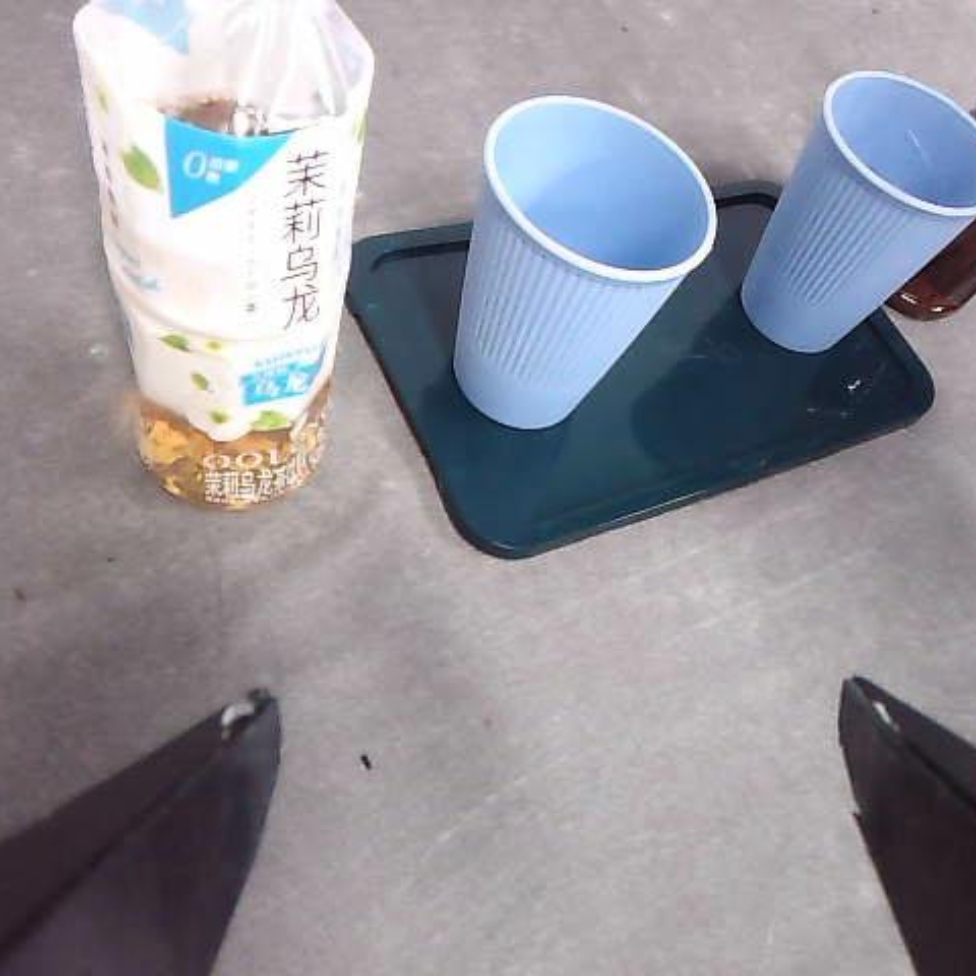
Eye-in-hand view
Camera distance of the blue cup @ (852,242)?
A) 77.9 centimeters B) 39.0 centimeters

B)

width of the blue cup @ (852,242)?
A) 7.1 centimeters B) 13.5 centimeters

A)

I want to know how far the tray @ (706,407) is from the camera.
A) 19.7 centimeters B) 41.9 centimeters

B)

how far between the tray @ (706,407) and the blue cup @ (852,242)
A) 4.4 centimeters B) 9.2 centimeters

B)

